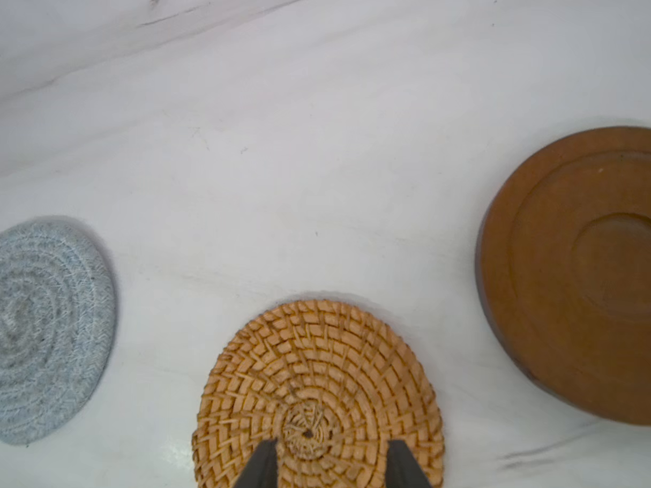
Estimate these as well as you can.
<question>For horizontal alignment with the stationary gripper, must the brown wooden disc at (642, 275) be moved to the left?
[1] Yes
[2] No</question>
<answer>[1]</answer>
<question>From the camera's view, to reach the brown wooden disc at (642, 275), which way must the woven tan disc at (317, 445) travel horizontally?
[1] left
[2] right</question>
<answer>[2]</answer>
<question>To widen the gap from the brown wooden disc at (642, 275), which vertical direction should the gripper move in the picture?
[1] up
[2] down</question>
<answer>[2]</answer>
